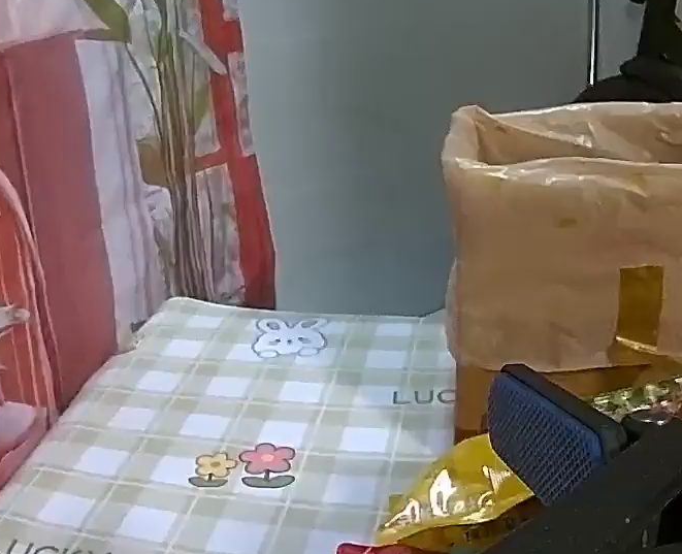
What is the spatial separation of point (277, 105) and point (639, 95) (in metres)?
0.758

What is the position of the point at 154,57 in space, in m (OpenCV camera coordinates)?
(-0.201, -0.238, 0.798)

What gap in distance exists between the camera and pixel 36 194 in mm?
623

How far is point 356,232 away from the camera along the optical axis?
1579mm

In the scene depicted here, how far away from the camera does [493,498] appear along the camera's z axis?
39.3 cm

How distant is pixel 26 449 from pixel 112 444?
3.94 inches

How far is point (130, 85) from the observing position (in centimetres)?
75.3

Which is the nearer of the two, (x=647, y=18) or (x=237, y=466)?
(x=237, y=466)

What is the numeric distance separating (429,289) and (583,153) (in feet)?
3.771

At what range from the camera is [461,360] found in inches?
19.72

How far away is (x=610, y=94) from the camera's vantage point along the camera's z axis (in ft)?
5.154

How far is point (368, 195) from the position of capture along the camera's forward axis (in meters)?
1.566

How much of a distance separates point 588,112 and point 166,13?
0.479 meters

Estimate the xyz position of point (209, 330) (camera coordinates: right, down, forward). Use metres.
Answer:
(-0.128, 0.054, 0.752)

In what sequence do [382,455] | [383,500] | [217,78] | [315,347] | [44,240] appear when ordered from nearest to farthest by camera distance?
1. [383,500]
2. [382,455]
3. [44,240]
4. [315,347]
5. [217,78]

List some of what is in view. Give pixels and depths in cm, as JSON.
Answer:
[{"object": "yellow packet", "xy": [460, 498], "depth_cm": 40.1}, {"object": "green checked cloth", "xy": [213, 400], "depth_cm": 64.0}]

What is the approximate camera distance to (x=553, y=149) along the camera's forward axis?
60.9cm

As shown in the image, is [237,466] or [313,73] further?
[313,73]
